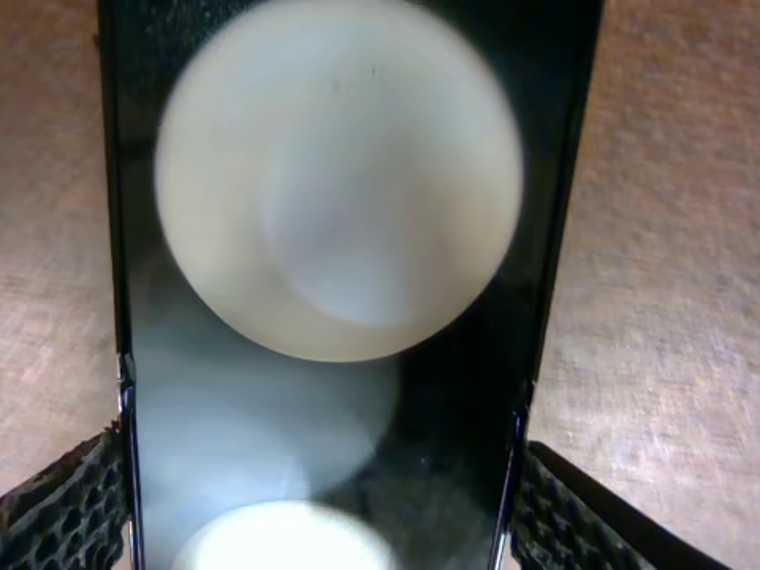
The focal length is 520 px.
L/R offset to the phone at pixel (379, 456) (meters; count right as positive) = +0.011
